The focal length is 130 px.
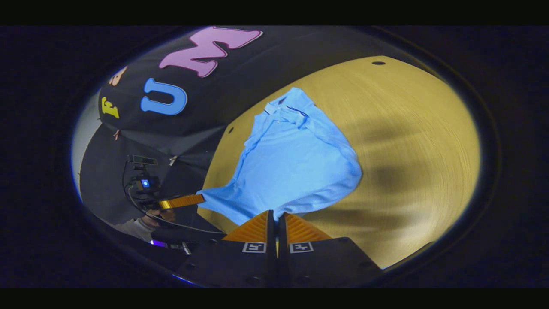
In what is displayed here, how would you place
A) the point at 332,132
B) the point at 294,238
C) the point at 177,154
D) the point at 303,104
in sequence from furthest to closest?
the point at 177,154 → the point at 303,104 → the point at 332,132 → the point at 294,238

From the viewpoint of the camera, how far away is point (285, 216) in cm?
12.6

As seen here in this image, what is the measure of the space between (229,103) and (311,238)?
751 millimetres

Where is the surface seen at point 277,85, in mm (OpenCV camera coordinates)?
(14, -447, 522)

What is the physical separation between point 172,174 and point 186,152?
0.326 m

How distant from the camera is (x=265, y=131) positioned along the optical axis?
1.401ft

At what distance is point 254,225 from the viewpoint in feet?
0.354

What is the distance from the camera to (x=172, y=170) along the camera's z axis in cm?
82.9

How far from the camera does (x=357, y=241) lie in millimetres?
133

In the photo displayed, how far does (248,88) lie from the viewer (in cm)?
51.8

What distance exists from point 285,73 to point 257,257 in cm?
65.8

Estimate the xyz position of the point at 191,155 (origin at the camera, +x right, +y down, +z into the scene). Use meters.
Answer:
(-0.625, -0.079, 0.826)

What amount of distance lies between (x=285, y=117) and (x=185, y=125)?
2.227 feet

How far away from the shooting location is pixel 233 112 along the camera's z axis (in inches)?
27.54

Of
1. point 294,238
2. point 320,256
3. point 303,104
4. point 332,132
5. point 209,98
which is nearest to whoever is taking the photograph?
point 320,256

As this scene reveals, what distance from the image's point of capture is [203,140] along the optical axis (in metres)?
0.784

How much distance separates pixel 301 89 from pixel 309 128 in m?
0.264

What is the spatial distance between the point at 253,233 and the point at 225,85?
2.151 ft

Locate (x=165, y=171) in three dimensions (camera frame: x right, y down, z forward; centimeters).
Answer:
(-95.6, 7.0, 80.7)

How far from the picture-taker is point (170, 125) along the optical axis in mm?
588

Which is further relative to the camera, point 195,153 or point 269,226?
point 195,153

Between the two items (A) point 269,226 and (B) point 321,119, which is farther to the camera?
(B) point 321,119

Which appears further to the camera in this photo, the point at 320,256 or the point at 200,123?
the point at 200,123
